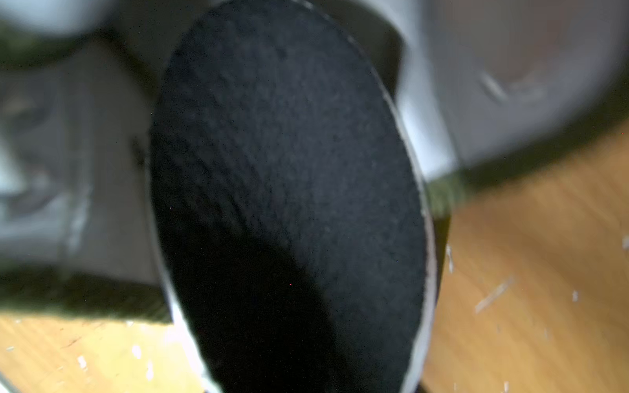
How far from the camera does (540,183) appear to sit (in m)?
0.18

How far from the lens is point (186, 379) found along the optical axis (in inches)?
7.51

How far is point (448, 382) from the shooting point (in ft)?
0.62

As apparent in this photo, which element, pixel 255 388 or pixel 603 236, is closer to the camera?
pixel 255 388

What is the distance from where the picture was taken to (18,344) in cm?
19.3

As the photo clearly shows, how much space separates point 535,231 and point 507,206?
0.91 inches

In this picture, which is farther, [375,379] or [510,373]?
[510,373]

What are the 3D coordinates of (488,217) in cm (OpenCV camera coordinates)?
(11.2, 1.2, 17.9)

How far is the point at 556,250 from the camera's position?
7.10 inches

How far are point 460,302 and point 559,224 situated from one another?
0.252 ft

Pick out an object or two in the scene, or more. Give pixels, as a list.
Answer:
- insole [285, 160]

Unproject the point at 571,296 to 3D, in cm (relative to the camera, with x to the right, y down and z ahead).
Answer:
(16.4, 6.0, 18.2)

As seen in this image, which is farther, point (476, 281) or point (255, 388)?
point (476, 281)

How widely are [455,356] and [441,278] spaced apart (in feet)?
0.17

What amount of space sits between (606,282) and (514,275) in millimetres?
56

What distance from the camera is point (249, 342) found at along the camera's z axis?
0.06 m

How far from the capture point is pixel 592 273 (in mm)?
181

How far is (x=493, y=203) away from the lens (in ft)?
0.59
